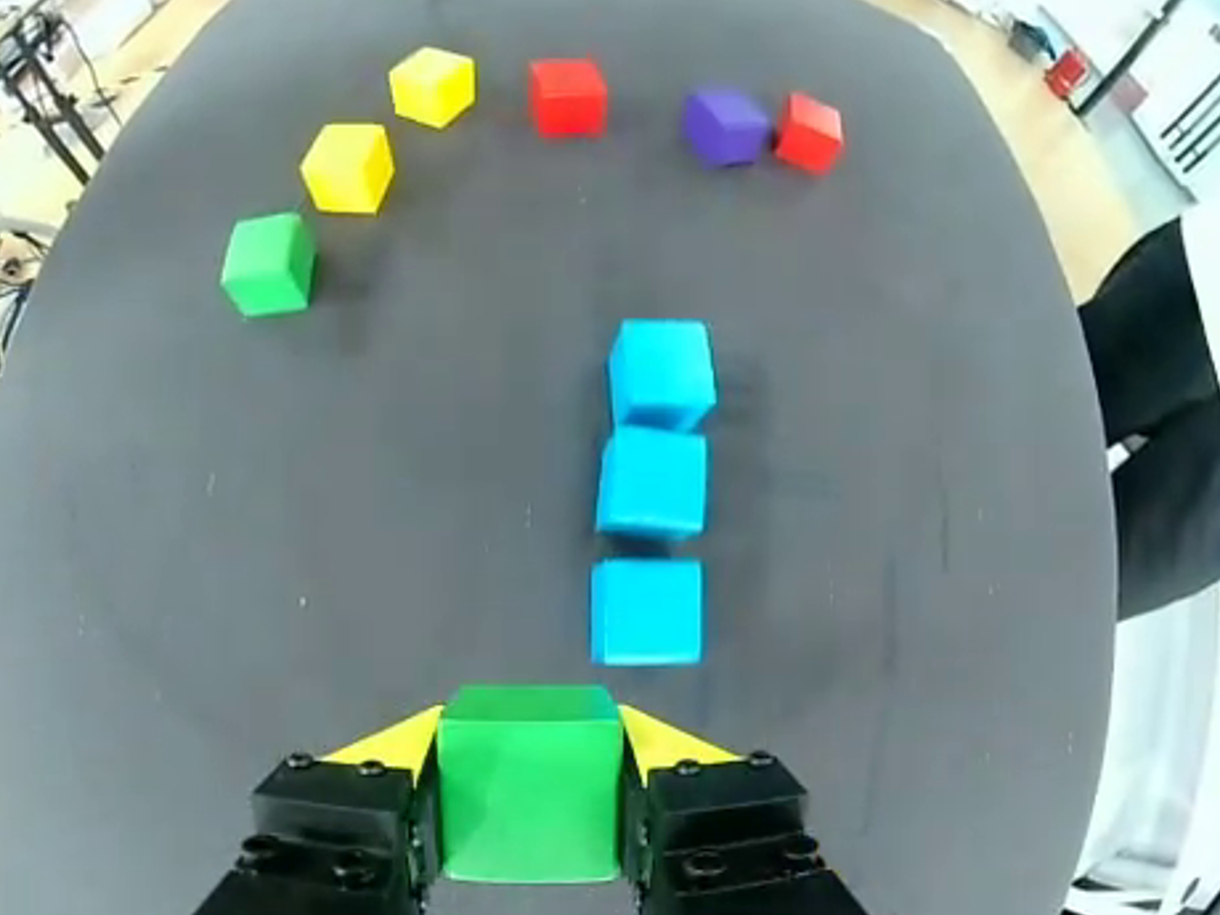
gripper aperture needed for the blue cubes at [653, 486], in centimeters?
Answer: about 3.4 cm
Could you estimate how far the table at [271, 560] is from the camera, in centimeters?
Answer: about 18.7 cm
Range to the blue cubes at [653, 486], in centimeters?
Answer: about 17.0 cm
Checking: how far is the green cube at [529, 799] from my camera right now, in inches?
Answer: about 3.0 in
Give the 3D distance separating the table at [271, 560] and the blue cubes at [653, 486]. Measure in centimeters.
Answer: about 13.7 cm
